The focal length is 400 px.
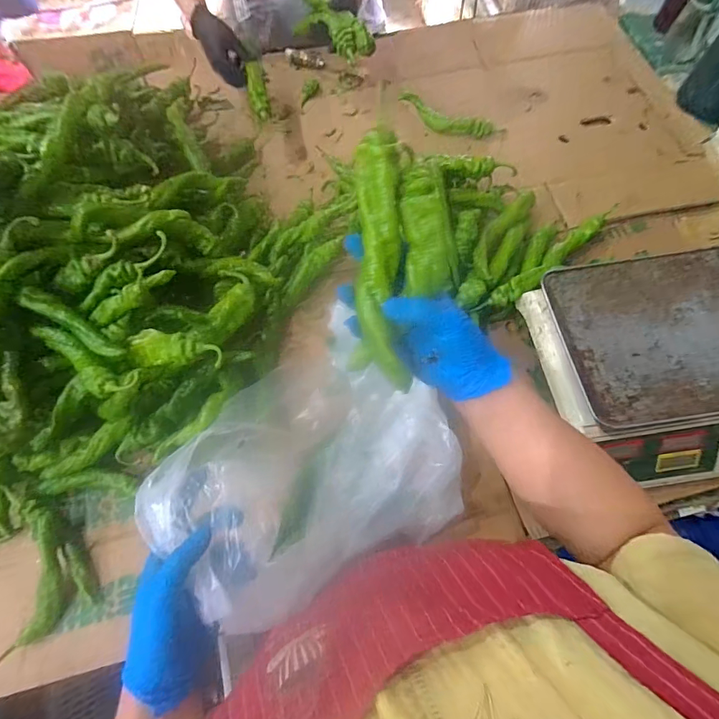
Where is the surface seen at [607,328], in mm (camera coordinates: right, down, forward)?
(343, -44, 558)

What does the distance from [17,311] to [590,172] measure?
99.3cm

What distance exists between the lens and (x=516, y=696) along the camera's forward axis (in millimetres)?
209

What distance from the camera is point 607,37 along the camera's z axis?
96.6 centimetres

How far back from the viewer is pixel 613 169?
78.9cm

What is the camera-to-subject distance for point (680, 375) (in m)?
0.520

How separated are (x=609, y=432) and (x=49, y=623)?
76.7cm

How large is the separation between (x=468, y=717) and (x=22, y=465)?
0.631 meters

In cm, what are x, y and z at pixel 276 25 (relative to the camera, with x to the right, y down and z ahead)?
(-18.7, -75.4, 90.9)

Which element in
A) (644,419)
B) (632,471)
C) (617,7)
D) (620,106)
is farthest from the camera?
(617,7)

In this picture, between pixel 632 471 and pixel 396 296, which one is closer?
pixel 396 296

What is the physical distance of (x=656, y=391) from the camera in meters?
0.515

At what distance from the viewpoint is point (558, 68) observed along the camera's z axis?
0.911m

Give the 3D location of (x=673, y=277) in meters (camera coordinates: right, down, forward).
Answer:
(0.457, -0.119, 0.586)

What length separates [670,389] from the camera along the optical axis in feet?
1.680

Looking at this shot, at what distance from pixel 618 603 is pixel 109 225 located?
0.664 metres

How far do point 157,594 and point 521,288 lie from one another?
0.600m

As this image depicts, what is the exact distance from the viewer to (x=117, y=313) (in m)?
0.520

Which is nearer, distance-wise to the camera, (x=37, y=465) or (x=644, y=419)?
(x=644, y=419)

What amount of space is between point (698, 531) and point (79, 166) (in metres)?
1.085

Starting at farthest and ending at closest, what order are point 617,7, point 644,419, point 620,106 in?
point 617,7
point 620,106
point 644,419

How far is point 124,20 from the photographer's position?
5.211ft

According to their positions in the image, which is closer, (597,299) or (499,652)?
(499,652)
